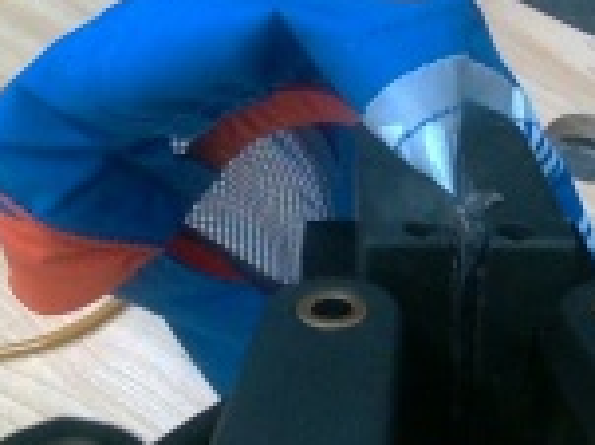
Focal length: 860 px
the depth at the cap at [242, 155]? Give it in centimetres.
about 14.8 centimeters
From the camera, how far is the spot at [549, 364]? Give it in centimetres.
about 7.4 centimeters
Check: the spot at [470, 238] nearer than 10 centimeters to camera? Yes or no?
yes
